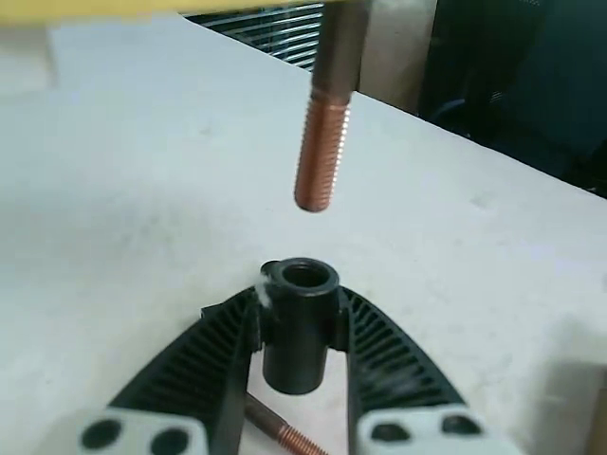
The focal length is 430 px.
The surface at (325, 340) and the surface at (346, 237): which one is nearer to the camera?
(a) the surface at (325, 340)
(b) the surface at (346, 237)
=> (a) the surface at (325, 340)
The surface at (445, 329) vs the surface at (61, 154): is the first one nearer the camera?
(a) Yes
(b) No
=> (a) Yes
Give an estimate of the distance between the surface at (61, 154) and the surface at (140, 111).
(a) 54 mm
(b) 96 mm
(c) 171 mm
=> (b) 96 mm
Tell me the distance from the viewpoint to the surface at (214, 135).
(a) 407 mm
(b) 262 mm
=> (a) 407 mm
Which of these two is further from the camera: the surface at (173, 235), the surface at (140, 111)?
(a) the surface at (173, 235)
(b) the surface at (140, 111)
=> (b) the surface at (140, 111)
